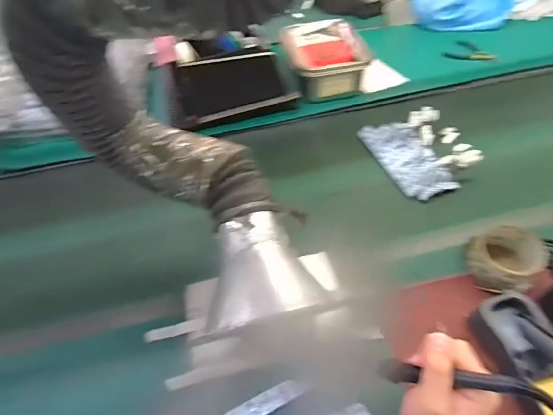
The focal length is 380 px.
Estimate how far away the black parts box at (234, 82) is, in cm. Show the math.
Edge pixels: (175, 119), (299, 95)
True size ≈ 26.5 cm
Apparent size = √((299 - 175)² + (119 - 95)²) = 126 px
Distance = focal length × true size / apparent size = 380 × 26.5 / 126 = 79.9 cm
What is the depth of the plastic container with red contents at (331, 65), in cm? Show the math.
Edge pixels: (288, 58), (371, 58)
True size ≈ 19.5 cm
Apparent size = 371 - 288 = 83 px
Distance = focal length × true size / apparent size = 380 × 19.5 / 83 = 89.3 cm
